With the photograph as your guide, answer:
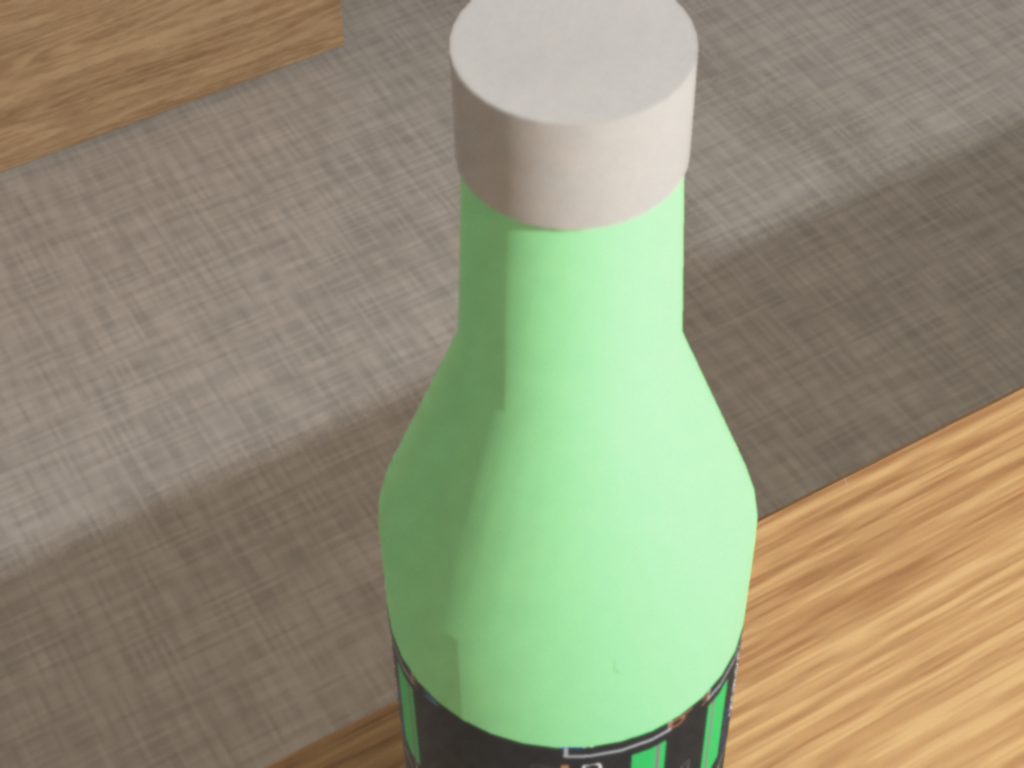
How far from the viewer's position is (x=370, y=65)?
1532mm

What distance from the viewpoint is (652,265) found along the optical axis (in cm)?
23.9

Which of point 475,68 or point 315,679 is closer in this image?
point 475,68

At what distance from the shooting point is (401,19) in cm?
157.1

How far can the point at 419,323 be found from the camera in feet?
4.41

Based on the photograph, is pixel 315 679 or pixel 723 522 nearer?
pixel 723 522

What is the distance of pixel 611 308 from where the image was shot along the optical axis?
0.24 m

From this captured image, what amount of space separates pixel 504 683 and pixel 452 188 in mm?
1169

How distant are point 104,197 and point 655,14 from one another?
125.3 cm

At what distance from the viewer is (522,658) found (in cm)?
27.6

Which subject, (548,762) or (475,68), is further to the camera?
(548,762)

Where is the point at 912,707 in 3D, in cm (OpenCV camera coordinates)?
(9.2, 7.4, 42.9)

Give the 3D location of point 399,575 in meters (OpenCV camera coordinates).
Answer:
(-0.017, 0.029, 0.286)

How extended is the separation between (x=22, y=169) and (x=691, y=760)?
48.66 inches

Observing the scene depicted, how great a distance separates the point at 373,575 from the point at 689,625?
93.1cm

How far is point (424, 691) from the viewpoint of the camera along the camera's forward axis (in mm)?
302

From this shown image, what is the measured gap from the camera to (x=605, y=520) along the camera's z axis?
0.866 ft
